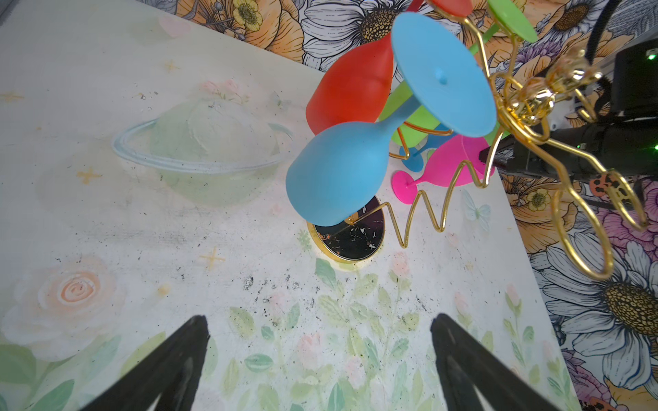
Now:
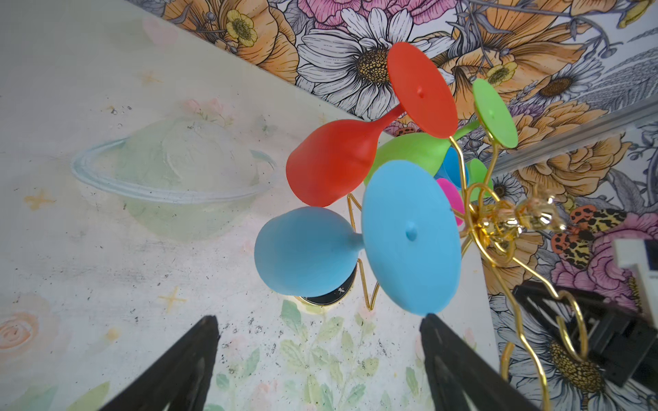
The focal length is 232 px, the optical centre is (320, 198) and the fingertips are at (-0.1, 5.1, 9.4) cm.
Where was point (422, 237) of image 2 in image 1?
[452, 82]
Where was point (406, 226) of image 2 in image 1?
[436, 73]
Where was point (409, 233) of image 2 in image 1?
[440, 80]
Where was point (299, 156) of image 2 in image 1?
[318, 93]
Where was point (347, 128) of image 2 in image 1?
[363, 51]
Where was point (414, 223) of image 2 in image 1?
[443, 71]
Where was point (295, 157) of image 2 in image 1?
[314, 96]
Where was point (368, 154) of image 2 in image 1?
[386, 72]
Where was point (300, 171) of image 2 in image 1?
[320, 106]
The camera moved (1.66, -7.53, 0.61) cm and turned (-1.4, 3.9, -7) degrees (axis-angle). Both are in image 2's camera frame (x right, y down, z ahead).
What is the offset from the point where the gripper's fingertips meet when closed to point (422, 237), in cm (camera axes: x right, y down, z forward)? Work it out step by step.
In image 1: (452, 82)
Lens distortion: small
Without the rotation = (452, 82) rotated by (1.4, -3.9, 7) degrees = (446, 95)
Shift in y = 95 - 237 = -142 px
Pixels from centre = 95 - 198 = -103 px
Depth = (focal length × move down - pixels from centre × move ahead) / shift = (232 × (-7.53) - (-103) × 0.61) / (-142) = (-1746.96 - (-62.83)) / (-142) = -1684.13 / (-142) = 11.9 cm
Right of the camera = (x - centre x) × depth / focal length = (422 - 320) × 11.9 / 232 = 5.2 cm
Down from the camera = (y - centre y) × depth / focal length = (237 - 198) × 11.9 / 232 = 2.0 cm
Offset = (right, down, depth) - fingertips = (5.2, 2.0, 11.9) - (-0.1, 5.1, 9.4) = (5.3, -3.1, 2.5) cm
Is that point where the fingertips would close? no
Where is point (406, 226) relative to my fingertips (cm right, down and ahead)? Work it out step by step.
In image 1: (436, 73)
Lens distortion: small
Without the rotation = (436, 73) rotated by (1.4, -3.9, 7) degrees = (432, 84)
Shift in y = 84 - 226 = -142 px
Pixels from centre = 84 - 198 = -114 px
Depth = (focal length × move down - pixels from centre × move ahead) / shift = (232 × (-7.53) - (-114) × 0.61) / (-142) = (-1746.96 - (-69.54)) / (-142) = -1677.42 / (-142) = 11.8 cm
Right of the camera = (x - centre x) × depth / focal length = (406 - 320) × 11.8 / 232 = 4.4 cm
Down from the camera = (y - centre y) × depth / focal length = (226 - 198) × 11.8 / 232 = 1.4 cm
Offset = (right, down, depth) - fingertips = (4.4, 1.4, 11.8) - (-0.1, 5.1, 9.4) = (4.5, -3.7, 2.4) cm
Is that point where the fingertips would close? no
